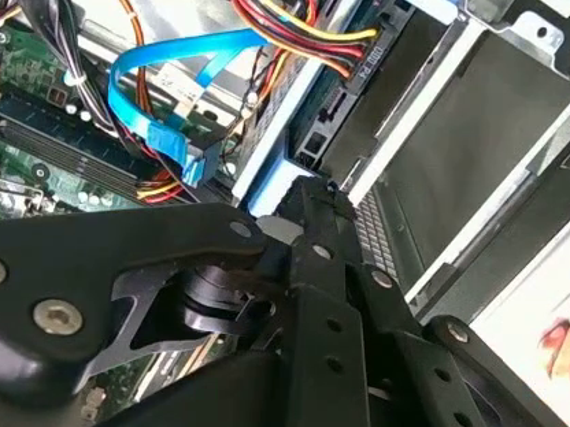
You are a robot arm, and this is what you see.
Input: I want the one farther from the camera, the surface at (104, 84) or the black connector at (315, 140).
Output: the surface at (104, 84)
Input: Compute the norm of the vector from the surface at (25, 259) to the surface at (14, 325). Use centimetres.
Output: around 1.3 centimetres
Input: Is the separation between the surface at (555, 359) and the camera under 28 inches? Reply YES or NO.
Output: YES
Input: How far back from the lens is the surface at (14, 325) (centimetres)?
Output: around 6.6 centimetres
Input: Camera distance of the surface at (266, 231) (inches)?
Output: around 4.9 inches
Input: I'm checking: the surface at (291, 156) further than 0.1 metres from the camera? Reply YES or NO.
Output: YES
